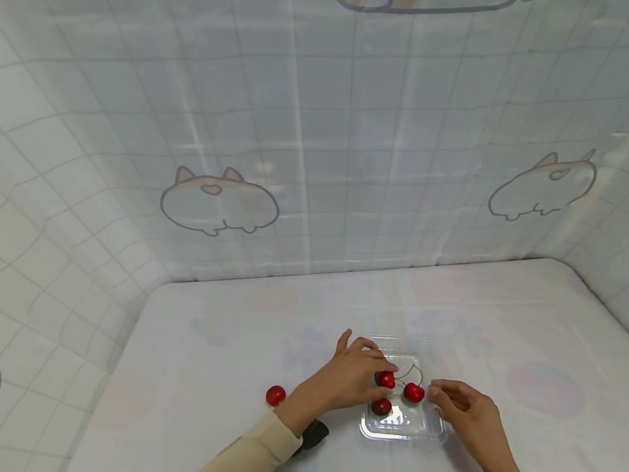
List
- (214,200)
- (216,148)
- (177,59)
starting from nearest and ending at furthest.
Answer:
(177,59)
(216,148)
(214,200)

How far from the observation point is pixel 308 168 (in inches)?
20.03

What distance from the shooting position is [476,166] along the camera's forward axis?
501 mm

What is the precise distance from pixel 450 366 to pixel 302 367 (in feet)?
0.89

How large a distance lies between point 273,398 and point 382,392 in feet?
0.61

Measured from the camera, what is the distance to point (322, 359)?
0.58m

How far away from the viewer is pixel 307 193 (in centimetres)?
54.9

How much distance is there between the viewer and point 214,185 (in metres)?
0.53

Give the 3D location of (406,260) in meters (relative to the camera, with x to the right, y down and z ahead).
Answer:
(0.221, 0.065, 0.721)

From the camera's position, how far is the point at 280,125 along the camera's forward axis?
452 mm

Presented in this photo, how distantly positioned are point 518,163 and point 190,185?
56.3 centimetres

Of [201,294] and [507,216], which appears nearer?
[507,216]

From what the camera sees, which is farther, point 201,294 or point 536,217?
point 201,294

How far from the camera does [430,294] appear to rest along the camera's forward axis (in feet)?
2.18

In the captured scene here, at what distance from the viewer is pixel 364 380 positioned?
1.433 feet

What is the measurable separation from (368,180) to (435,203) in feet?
0.49

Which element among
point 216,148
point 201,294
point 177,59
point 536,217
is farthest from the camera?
point 201,294

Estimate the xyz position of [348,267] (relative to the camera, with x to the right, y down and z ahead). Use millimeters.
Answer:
(84, 85, 739)

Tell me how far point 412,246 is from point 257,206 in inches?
14.00

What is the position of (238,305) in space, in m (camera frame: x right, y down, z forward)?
(-0.170, 0.174, 0.699)

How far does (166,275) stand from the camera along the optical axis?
0.74m

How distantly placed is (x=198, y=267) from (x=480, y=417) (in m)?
0.62

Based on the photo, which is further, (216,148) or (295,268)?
(295,268)
